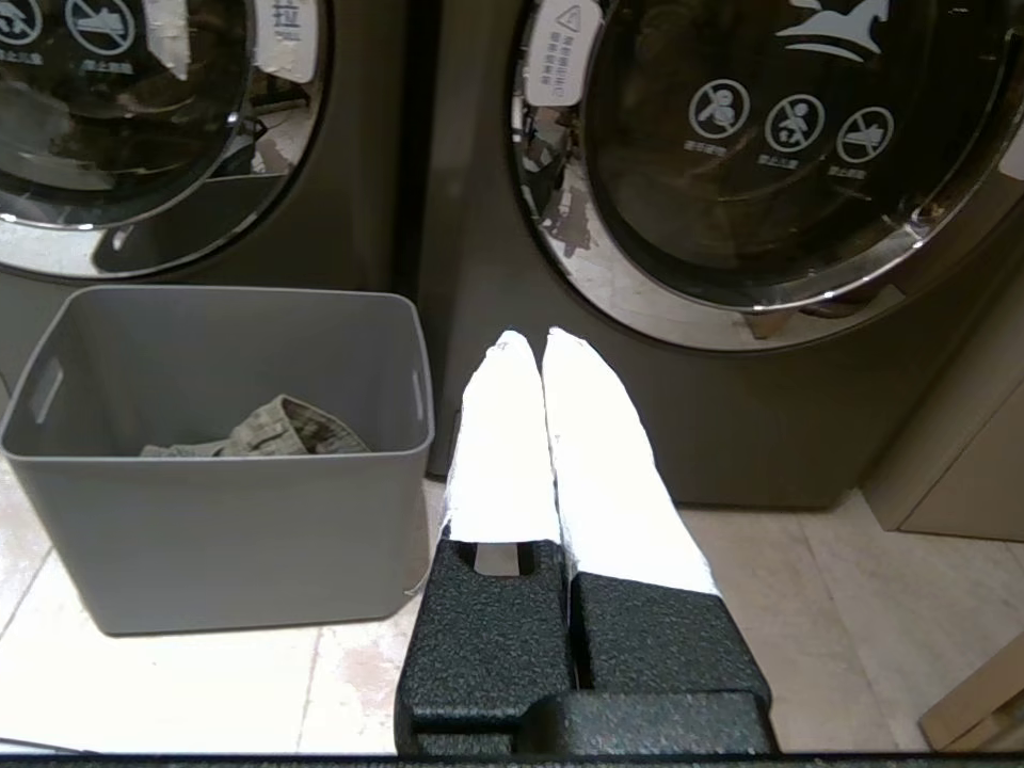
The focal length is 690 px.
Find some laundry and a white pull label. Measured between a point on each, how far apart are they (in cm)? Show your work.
Laundry: at (287, 428), depth ≈ 77.1 cm
White pull label: at (571, 46), depth ≈ 60.0 cm
Offset in the image plane ≈ 45.3 cm
Depth offset = 77.1 − 60.0 = 17.1 cm
Distance = √(offset in the image plane² + depth offset²) = √(45.3² + 17.1²) = 48.4 cm
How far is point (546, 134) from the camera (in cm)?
65.1
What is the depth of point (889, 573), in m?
0.973
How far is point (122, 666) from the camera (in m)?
0.726
